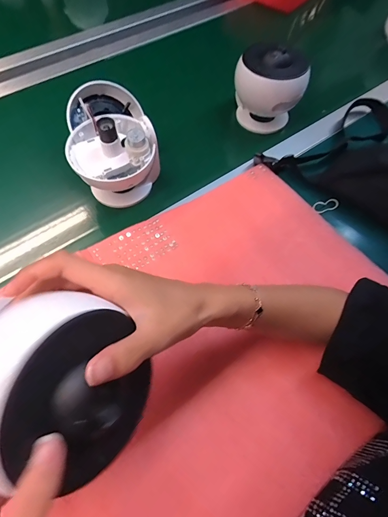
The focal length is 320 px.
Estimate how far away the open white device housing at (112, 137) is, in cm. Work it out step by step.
Endpoints: (112, 82), (112, 207)
Actual size ≈ 19.4 cm
Size in the image = 207 - 82 = 125 px
Depth = focal length × actual size / size in the image = 320 × 19.4 / 125 = 49.7 cm
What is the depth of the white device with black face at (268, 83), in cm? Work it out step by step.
Endpoints: (268, 43), (268, 134)
Actual size ≈ 15.8 cm
Size in the image = 134 - 43 = 91 px
Depth = focal length × actual size / size in the image = 320 × 15.8 / 91 = 55.6 cm
